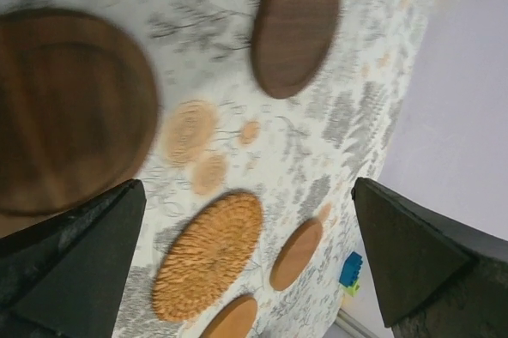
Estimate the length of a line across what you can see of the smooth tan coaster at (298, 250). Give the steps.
Actual size ~ 8.9 cm
Opposite edges: (276, 289), (316, 218)
Size in the image = sqrt((316 - 276)**2 + (289 - 218)**2) = 81 px
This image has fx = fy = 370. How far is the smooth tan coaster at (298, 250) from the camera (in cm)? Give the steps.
Distance from the camera = focal length * actual size / size in the image = 370 * 8.9 / 81 = 40.7 cm
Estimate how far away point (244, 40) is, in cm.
20.2
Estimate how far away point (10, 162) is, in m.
0.129
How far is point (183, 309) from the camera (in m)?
0.265
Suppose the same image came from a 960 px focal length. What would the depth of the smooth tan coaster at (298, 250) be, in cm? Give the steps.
Distance from the camera = focal length * actual size / size in the image = 960 * 8.9 / 81 = 105.5 cm
